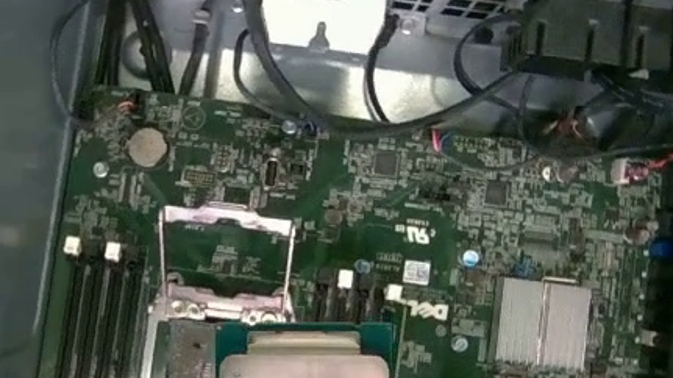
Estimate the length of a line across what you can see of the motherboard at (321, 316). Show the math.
Real size ≈ 30.2 cm
Edge pixels: (52, 282), (640, 357)
Size in the image = √((640 − 52)² + (357 − 282)²) = 593 px
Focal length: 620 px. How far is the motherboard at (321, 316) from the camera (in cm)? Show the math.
Depth = focal length × real size ÷ size in the image = 620 × 30.2 ÷ 593 = 31.6 cm
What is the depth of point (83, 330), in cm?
31.3
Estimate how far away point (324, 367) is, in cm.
15.7
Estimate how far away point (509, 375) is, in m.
0.311
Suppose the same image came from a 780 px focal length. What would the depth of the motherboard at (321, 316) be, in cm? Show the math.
Depth = focal length × real size ÷ size in the image = 780 × 30.2 ÷ 593 = 39.7 cm
